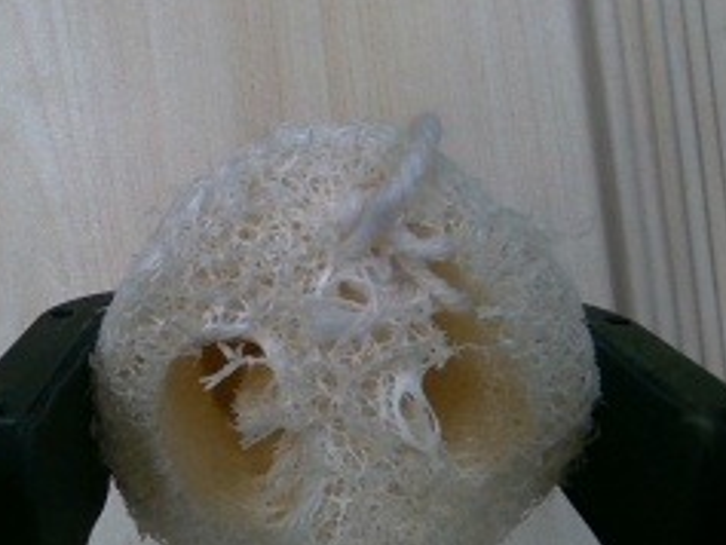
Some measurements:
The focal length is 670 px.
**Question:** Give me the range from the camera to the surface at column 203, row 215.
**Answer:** around 7.2 centimeters

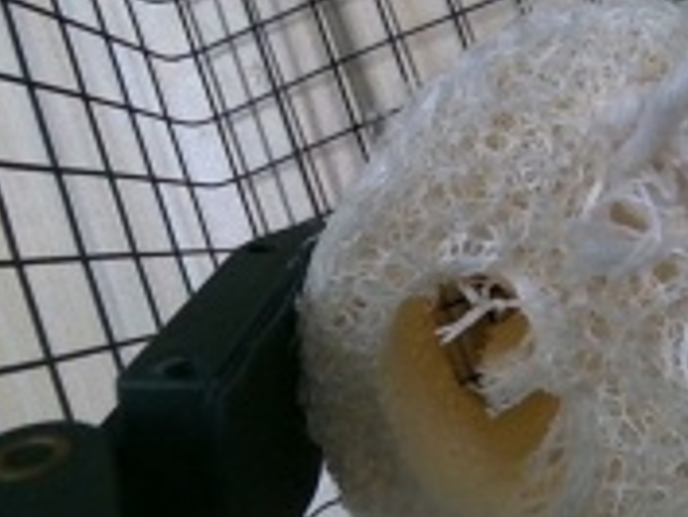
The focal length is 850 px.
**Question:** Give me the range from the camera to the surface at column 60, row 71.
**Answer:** around 18.7 centimeters

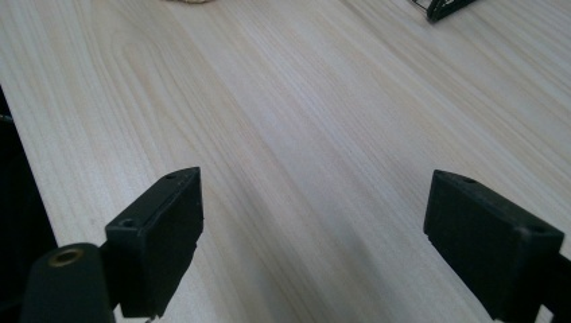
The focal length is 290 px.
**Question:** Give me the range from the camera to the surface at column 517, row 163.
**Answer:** around 15.2 centimeters

